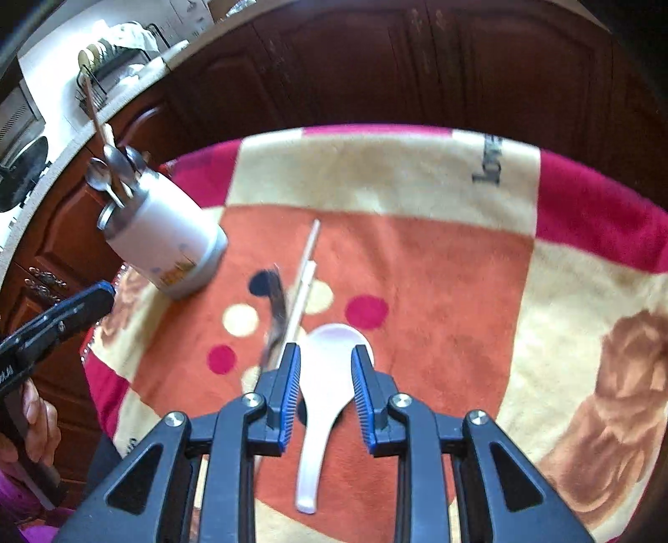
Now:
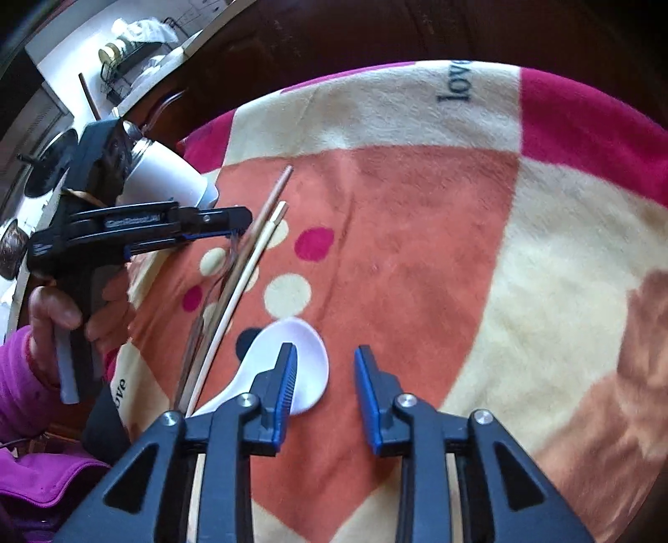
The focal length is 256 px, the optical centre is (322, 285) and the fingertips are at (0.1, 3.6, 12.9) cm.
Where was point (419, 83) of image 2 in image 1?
[456, 159]
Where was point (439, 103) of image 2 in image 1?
[474, 182]
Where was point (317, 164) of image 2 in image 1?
[351, 226]
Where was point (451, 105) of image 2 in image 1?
[484, 186]
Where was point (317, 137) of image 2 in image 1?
[348, 195]
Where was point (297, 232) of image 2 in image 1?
[343, 299]
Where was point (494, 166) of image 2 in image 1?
[516, 246]
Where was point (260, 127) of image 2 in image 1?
[277, 170]
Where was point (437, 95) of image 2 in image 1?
[472, 174]
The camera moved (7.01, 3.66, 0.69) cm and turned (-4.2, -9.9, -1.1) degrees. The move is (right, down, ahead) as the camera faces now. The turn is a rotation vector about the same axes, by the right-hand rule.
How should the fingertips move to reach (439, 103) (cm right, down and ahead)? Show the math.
Same point in image 1: (474, 182)
Lens distortion: too large to triangulate
Estimated depth: about 13.4 cm
Right of the camera: about 8.4 cm
Down from the camera: about -13.1 cm
From the fingertips = (right, down, depth) - fingertips = (8.4, -13.1, 13.4) - (0.1, 3.6, 12.9) = (8.3, -16.7, 0.5) cm
If I closed now, would that point be between the fingertips? no
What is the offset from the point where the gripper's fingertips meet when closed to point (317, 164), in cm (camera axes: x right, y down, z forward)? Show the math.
Same point in image 1: (351, 226)
Lens distortion: small
Without the rotation = (351, 226) rotated by (4.2, 9.9, 1.1) degrees = (400, 204)
Shift in x = 400 - 317 = 83 px
Pixels from centre = 400 - 322 = 78 px
Depth = (focal length * move right - pixels from centre * move ahead) / shift = (256 * 7.01 - 78 * 0.69) / 83 = (1794.56 - 53.82) / 83 = 1740.74 / 83 = 21.0 cm
Right of the camera: about -0.4 cm
Down from the camera: about -10.8 cm
From the fingertips = (right, down, depth) - fingertips = (-0.4, -10.8, 21.0) - (0.1, 3.6, 12.9) = (-0.5, -14.4, 8.1) cm
If I closed now, would that point be between the fingertips? no
